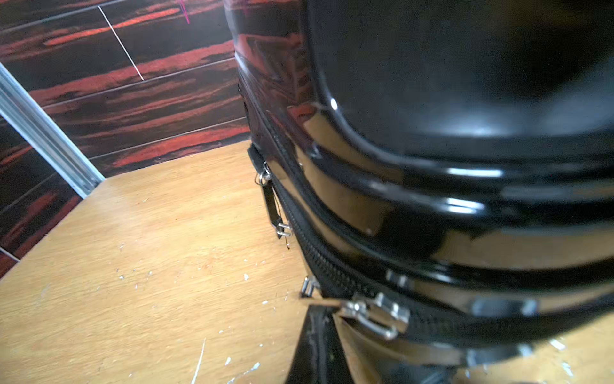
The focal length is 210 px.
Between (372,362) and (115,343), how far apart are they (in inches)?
9.16

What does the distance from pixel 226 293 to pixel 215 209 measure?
0.138 metres

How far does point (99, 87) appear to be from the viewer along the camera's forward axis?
41.4cm

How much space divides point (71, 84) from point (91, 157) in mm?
143

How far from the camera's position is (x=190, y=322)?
0.195 metres

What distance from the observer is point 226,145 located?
0.500 m

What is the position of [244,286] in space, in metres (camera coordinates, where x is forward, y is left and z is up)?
(0.211, 0.065, -0.088)

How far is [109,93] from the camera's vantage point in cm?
42.3

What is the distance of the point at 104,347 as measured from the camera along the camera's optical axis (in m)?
0.194

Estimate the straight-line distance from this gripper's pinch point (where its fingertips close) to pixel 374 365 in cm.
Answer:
4.2

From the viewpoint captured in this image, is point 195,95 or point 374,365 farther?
point 195,95

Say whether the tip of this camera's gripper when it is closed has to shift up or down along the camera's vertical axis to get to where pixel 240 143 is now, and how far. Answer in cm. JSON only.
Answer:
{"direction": "up", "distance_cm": 15.0}

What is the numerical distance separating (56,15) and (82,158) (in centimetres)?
25.0

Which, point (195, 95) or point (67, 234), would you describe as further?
point (195, 95)

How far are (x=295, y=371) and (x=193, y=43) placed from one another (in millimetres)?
507

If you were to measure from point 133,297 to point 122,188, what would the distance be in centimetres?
29.3

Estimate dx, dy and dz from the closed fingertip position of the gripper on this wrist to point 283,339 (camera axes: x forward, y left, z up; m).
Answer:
(0.074, 0.021, -0.059)

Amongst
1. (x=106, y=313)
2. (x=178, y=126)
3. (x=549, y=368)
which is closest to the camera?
(x=549, y=368)

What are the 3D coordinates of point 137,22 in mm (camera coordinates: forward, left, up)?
(374, 303, 277)

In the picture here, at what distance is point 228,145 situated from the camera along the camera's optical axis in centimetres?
49.8

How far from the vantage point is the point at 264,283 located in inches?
8.26

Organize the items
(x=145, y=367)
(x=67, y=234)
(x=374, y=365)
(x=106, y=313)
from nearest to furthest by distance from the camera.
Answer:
1. (x=374, y=365)
2. (x=145, y=367)
3. (x=106, y=313)
4. (x=67, y=234)

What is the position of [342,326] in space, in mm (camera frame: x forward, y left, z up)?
(86, -13, -50)

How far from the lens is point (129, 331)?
0.201 meters

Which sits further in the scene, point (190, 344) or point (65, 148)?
point (65, 148)

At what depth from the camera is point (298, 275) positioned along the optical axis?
20.8cm

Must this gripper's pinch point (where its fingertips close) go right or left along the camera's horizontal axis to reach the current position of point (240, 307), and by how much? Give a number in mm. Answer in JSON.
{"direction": "left", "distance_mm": 64}
